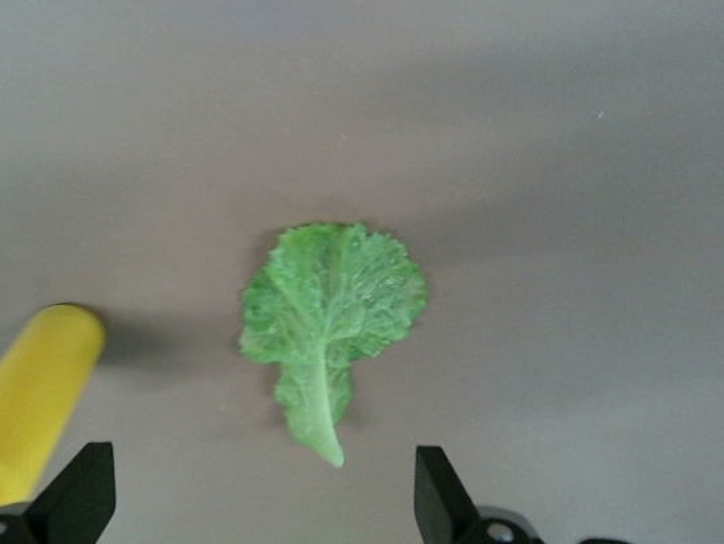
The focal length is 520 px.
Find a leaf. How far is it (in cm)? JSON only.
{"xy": [340, 291], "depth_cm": 32.0}
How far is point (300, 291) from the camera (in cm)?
31.3
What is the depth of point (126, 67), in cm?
27.2
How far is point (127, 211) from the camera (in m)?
0.307
